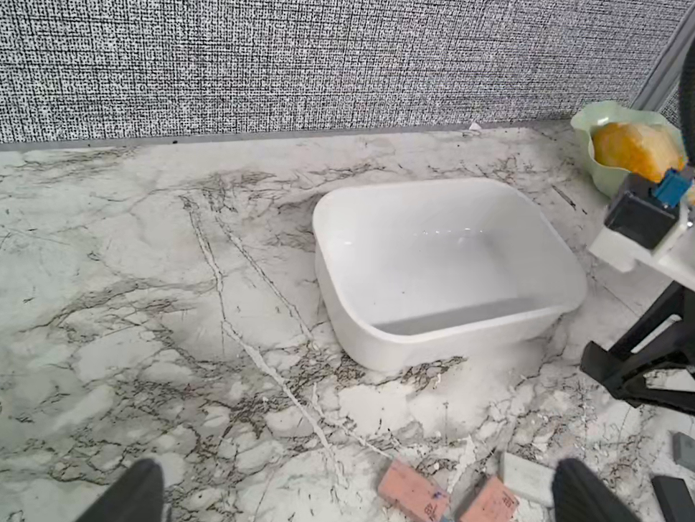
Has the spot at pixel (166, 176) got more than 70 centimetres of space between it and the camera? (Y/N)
N
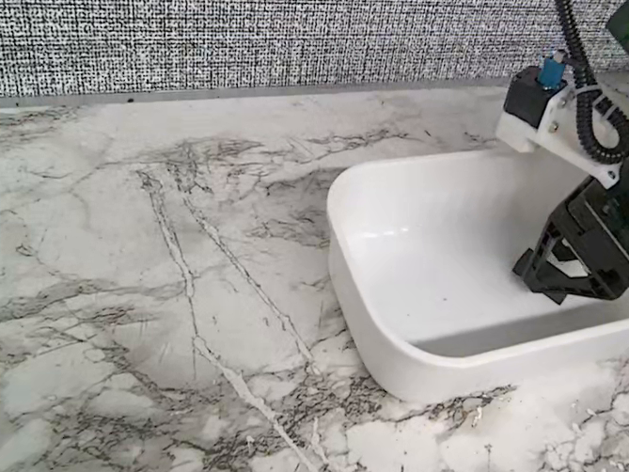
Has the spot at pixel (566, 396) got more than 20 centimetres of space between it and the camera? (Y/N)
Y
